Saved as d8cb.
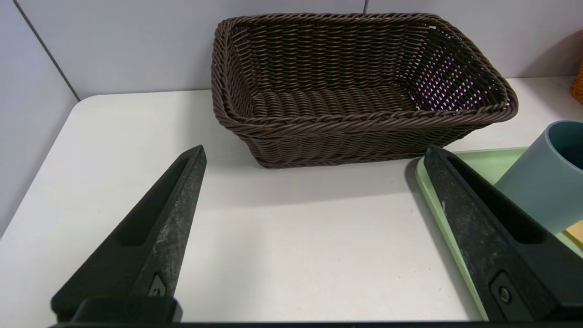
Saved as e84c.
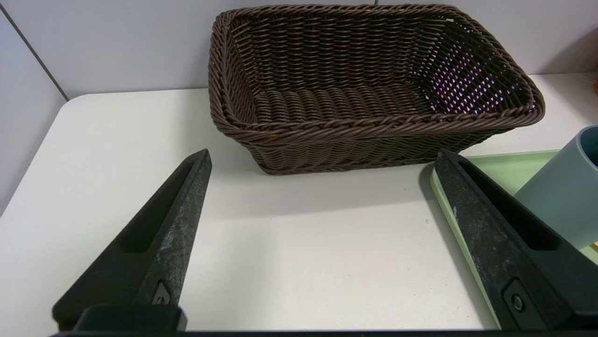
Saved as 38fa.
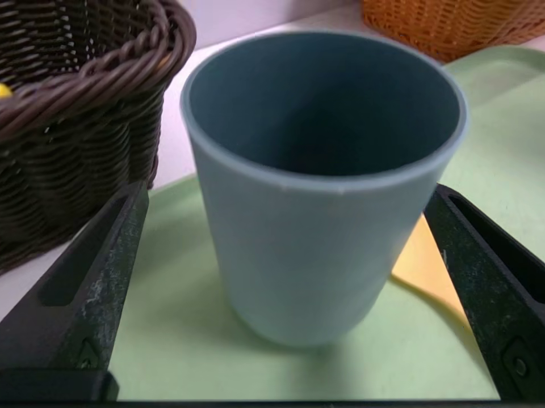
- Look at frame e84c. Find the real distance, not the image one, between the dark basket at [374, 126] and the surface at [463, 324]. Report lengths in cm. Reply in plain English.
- Straight-line distance, the dark basket at [374, 126] to the surface at [463, 324]: 17.4 cm.
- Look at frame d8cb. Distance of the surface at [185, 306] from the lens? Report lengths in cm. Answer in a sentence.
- The camera is separated from the surface at [185, 306] by 24.6 cm.
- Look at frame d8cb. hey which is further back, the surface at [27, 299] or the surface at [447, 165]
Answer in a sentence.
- In terms of distance to the camera, between the surface at [27, 299] and the surface at [447, 165] the larger belongs to the surface at [27, 299].
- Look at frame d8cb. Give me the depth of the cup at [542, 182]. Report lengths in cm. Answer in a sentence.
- The z-distance from the camera to the cup at [542, 182] is 24.4 cm.
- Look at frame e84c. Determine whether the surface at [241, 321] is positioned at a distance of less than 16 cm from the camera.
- No
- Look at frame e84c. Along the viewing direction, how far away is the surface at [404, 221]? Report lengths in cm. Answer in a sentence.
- The camera sees the surface at [404, 221] at a depth of 29.5 cm.
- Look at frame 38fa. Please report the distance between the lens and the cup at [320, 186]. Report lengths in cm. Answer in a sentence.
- The distance from the camera to the cup at [320, 186] comes out to 7.7 cm.
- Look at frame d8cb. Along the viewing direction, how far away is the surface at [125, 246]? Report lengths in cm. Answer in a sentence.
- The camera is separated from the surface at [125, 246] by 7.1 cm.
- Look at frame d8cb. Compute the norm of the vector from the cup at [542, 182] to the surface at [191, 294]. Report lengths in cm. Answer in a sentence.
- The segment joining the cup at [542, 182] and the surface at [191, 294] has a length of 31.2 cm.
